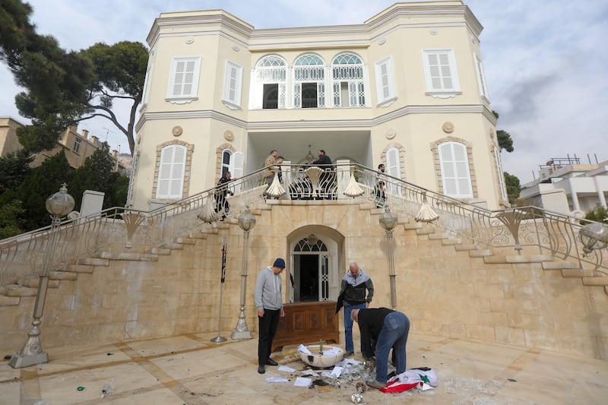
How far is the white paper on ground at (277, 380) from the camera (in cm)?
431.2
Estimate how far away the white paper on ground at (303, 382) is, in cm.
417.6
